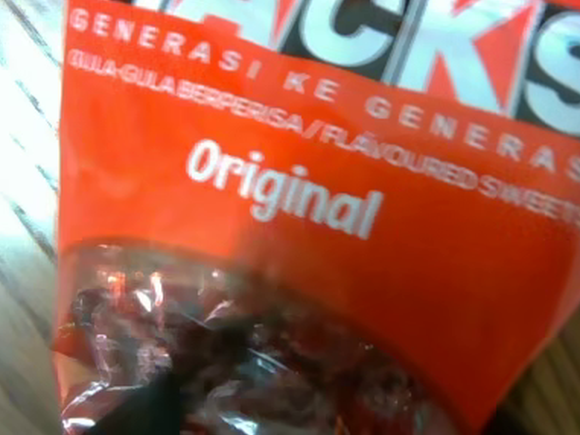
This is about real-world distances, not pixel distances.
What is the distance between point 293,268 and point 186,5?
0.050 meters

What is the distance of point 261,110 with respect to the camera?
0.283 feet

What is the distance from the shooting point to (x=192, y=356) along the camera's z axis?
9.0cm

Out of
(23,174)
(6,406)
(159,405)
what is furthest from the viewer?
(6,406)

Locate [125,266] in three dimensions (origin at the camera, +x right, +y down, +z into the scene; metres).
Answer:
(-0.031, 0.009, 0.095)

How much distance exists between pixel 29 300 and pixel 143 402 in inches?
2.36

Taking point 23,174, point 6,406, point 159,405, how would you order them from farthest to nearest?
point 6,406, point 23,174, point 159,405

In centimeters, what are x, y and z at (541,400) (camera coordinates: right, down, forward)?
(6.5, 4.8, 12.5)

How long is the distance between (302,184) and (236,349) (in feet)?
0.104

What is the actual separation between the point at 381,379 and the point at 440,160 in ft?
0.131

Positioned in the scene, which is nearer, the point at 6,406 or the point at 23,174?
the point at 23,174

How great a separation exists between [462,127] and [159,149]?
54 millimetres

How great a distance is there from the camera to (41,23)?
98 mm

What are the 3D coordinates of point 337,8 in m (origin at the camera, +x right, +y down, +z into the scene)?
(0.008, -0.036, 0.086)

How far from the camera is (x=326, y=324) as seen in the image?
0.086m

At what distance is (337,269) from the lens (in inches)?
3.36

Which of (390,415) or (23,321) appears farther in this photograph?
(23,321)

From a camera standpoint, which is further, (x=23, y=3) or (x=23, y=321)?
(x=23, y=321)

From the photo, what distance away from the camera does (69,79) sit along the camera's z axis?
98mm

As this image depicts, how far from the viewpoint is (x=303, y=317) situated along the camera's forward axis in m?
0.087

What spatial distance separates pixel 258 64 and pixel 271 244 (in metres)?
0.031

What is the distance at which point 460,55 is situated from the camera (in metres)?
0.084

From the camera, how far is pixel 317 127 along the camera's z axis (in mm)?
85
